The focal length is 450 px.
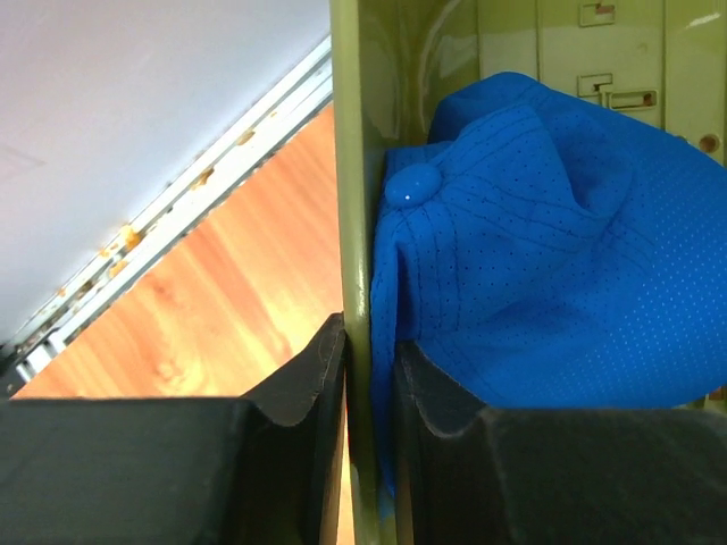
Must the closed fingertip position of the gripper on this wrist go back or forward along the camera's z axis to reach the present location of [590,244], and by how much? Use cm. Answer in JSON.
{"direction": "forward", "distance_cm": 2.8}

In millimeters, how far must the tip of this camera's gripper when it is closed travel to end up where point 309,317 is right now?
168

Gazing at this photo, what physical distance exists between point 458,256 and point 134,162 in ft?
0.928

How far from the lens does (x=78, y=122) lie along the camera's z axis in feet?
0.851

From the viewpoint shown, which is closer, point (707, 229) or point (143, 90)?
point (707, 229)

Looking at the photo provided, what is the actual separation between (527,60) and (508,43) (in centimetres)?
1.5

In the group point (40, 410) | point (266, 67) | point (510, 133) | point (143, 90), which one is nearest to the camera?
point (40, 410)

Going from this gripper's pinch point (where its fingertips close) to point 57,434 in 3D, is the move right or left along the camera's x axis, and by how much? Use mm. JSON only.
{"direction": "left", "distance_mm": 23}

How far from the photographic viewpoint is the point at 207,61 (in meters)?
0.285

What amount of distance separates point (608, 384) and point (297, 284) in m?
0.202

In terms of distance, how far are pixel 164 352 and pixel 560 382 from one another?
28.3 cm

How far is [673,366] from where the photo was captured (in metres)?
0.189

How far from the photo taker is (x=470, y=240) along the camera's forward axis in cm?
14.6

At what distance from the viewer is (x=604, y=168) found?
18.4 centimetres

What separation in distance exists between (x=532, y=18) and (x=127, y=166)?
0.287m

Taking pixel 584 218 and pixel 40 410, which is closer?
pixel 40 410

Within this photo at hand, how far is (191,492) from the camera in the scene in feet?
0.108

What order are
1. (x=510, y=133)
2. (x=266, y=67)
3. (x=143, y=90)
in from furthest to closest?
(x=266, y=67), (x=143, y=90), (x=510, y=133)

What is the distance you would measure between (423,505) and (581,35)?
26.6cm

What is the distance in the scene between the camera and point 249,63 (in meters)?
0.314

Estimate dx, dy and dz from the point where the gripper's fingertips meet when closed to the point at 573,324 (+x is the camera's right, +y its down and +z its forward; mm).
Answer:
(84, 1, 33)

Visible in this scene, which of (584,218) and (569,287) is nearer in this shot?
(584,218)

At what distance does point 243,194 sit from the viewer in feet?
1.038

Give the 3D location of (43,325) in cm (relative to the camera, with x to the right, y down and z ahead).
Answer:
(-30.1, 4.5, 40.3)

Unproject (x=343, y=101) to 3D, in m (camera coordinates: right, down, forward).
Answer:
(-0.008, -0.052, 0.131)

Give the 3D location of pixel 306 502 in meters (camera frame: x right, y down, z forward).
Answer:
(-0.010, 0.035, 0.068)

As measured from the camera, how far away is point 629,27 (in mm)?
238
